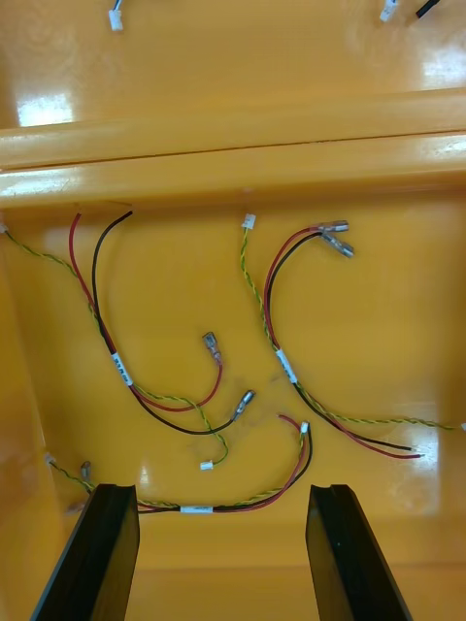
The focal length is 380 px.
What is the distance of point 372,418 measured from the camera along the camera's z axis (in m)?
0.249

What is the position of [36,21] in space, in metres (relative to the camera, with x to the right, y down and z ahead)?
(-0.099, -0.151, 0.198)

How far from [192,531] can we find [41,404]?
141 millimetres

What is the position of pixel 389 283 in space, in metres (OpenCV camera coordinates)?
(0.098, -0.016, 0.226)

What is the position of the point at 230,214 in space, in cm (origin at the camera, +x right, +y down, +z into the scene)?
(0.3, -5.5, 22.0)

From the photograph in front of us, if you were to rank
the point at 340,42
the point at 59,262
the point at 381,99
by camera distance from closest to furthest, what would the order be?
the point at 381,99
the point at 340,42
the point at 59,262

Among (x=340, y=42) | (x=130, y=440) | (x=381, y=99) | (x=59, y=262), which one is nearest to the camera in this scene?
(x=381, y=99)

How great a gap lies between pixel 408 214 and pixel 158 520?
0.263m

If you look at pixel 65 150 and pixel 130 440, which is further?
pixel 130 440

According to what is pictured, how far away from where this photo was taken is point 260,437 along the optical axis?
0.255 meters

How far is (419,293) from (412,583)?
0.211 meters

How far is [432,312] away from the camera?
23.0 cm

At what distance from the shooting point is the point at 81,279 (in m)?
0.233

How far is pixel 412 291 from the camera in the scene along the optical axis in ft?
0.744

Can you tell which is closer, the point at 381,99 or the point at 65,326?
the point at 381,99

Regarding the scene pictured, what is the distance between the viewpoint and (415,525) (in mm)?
270

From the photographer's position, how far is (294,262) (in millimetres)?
225

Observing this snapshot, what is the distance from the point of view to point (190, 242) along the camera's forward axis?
224mm

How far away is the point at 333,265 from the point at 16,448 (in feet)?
0.743

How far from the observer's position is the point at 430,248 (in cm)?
22.0

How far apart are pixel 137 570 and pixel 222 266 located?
9.47 inches

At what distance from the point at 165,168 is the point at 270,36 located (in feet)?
0.346

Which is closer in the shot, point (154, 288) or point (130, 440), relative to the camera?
point (154, 288)
